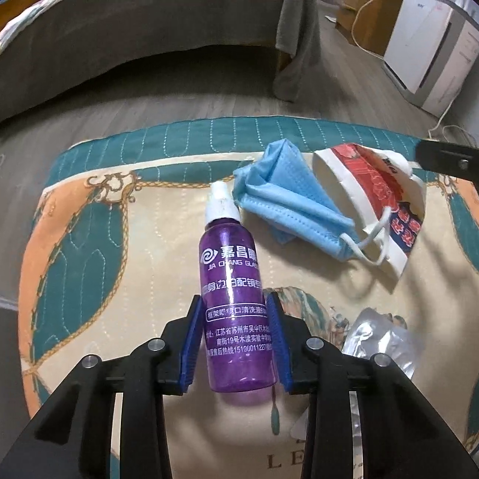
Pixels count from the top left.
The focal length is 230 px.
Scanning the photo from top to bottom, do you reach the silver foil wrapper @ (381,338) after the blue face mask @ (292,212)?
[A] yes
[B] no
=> A
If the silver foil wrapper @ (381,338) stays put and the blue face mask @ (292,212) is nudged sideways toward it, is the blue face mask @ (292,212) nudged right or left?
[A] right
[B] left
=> A
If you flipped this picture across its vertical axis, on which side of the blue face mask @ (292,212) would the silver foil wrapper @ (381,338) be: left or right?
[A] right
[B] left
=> B
